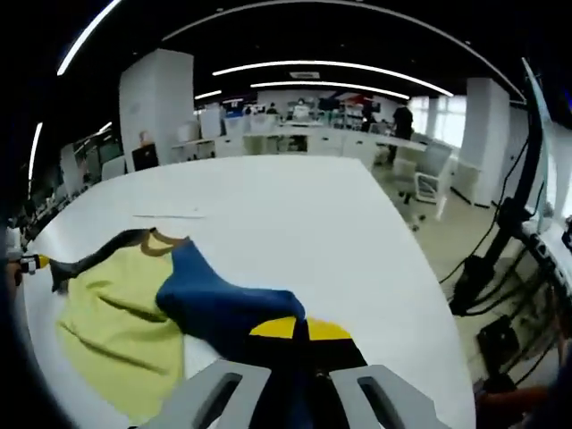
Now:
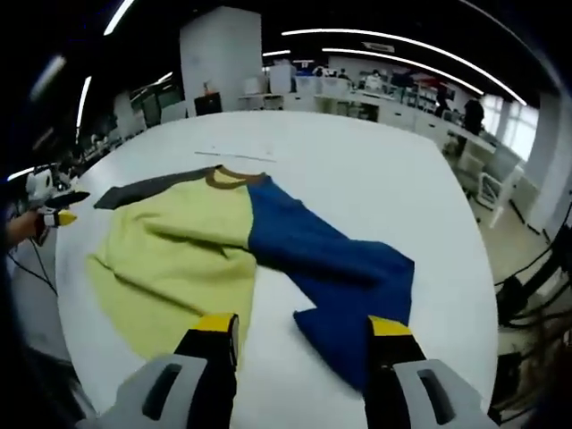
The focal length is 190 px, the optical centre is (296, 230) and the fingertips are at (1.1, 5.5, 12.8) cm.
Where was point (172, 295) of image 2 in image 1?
[123, 354]
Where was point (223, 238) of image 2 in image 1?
[151, 308]
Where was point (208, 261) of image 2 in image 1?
[144, 325]
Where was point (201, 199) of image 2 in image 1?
[136, 268]
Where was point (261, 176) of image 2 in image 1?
[185, 241]
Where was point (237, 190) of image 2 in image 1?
[164, 257]
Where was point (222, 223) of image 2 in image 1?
[151, 292]
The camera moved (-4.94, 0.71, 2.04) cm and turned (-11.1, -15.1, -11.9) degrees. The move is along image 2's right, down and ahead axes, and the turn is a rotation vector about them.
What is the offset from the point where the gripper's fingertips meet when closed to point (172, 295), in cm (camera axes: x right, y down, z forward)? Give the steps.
Same point in image 1: (123, 354)
Lens distortion: too large to triangulate
Depth by eye ~ 16.8 cm
Right of the camera ~ -13.8 cm
Down from the camera ~ 7.2 cm
Offset = (right, down, depth) - fingertips = (-13.8, 7.2, 16.8) - (1.1, 5.5, 12.8) = (-14.9, 1.7, 4.0) cm
Would closing now pinch that exact spot? no
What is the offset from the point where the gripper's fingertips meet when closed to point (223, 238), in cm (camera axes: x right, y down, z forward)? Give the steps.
Same point in image 1: (151, 308)
Lens distortion: too large to triangulate
Depth by eye ~ 20.8 cm
Right of the camera ~ -8.4 cm
Down from the camera ~ 0.9 cm
Offset = (right, down, depth) - fingertips = (-8.4, 0.9, 20.8) - (1.1, 5.5, 12.8) = (-9.5, -4.6, 8.0) cm
Would closing now pinch that exact spot? no
